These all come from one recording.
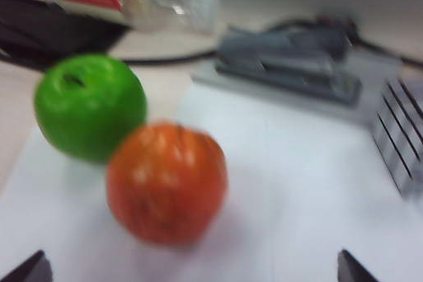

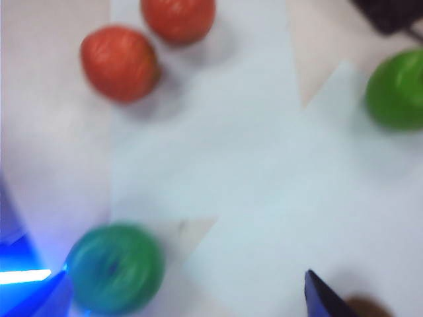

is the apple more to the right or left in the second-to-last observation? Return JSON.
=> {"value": "left"}
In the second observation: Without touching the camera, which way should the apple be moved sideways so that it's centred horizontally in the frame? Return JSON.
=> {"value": "left"}
